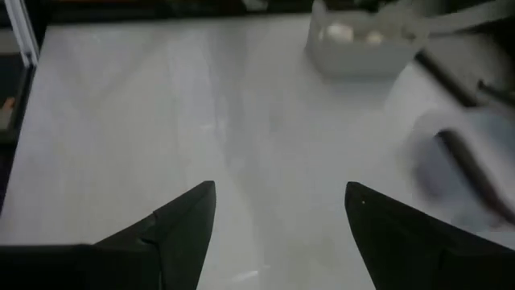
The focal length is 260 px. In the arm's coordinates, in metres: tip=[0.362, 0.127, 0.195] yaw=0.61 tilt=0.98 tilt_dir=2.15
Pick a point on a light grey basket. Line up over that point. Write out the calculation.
Light grey basket: pixel (362, 44)
Where the gripper would land: (258, 278)
Error right in the picture ≈ 0.168 m
Error up in the picture ≈ 0.339 m
Picture right, in the arm's axes = (cos(yaw), sin(yaw)) = (cos(0.61), sin(0.61)) = (0.820, 0.573)
Picture up, in the arm's axes = (-sin(yaw), cos(yaw)) = (-0.573, 0.820)
Move = error right · picture right + error up · picture up = 0.168 · (0.820, 0.573) + 0.339 · (-0.573, 0.820) = (-0.056, 0.374) m
Target = tip + move = (0.362, 0.127) + (-0.056, 0.374) = (0.306, 0.501) m
Length of the move = √((-0.056)² + 0.374²) = 0.378 m
Lined up already (within 0.02 m)? 0.378 ≥ 0.02, so no
